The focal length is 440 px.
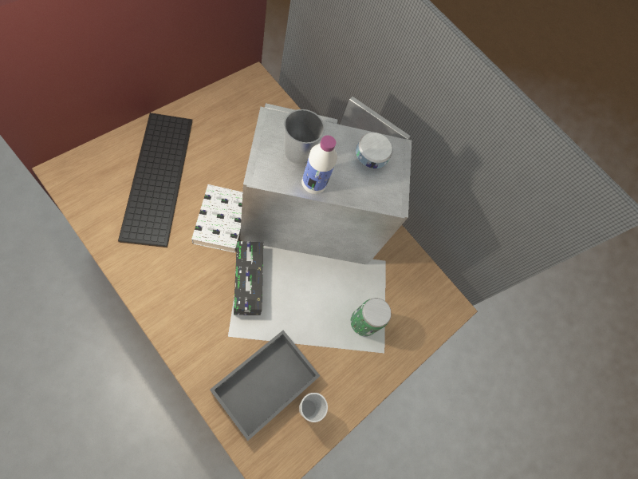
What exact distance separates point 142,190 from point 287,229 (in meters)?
0.453

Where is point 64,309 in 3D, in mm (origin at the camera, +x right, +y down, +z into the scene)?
(-990, 272, 1726)

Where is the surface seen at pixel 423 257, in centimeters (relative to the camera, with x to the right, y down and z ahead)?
(32.3, 5.6, 137.6)

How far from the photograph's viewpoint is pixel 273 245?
1.282 meters

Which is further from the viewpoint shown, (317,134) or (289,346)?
(289,346)

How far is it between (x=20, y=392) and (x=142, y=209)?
0.921m

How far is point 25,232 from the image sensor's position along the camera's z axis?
71.23 inches

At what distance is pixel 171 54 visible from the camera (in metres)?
1.259

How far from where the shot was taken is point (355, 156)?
1.071m

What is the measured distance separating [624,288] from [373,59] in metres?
1.859

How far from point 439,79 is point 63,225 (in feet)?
5.214

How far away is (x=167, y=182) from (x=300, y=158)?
1.623ft

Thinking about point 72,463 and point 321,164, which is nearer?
point 321,164

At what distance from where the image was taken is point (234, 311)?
116.6 cm

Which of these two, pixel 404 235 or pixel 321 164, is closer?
pixel 321 164

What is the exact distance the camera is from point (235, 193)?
4.272 feet

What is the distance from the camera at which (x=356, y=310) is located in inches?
47.30

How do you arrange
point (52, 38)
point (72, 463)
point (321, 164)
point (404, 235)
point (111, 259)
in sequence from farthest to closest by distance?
point (72, 463)
point (404, 235)
point (111, 259)
point (52, 38)
point (321, 164)

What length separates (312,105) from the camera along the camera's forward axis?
5.515 feet

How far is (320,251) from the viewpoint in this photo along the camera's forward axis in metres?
1.282

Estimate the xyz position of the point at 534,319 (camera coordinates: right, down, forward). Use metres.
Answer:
(1.017, 0.378, 2.088)

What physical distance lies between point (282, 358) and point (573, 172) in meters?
0.832

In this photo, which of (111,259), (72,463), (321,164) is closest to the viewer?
(321,164)
